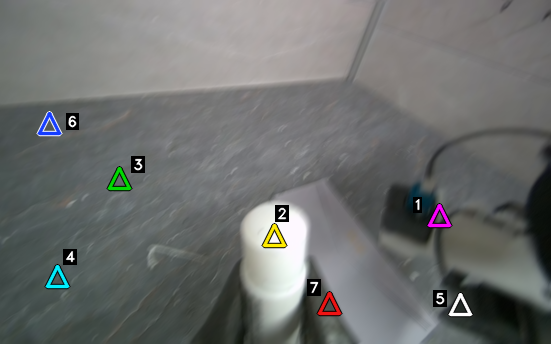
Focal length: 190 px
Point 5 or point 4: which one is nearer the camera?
point 5
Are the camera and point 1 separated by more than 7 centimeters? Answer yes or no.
Yes.
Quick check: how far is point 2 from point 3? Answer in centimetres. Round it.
33
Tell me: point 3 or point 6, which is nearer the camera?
point 3
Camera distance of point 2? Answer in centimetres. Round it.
6
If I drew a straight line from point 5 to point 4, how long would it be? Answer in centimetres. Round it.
38
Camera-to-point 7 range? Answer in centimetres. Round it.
7
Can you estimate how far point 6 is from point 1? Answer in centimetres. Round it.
57
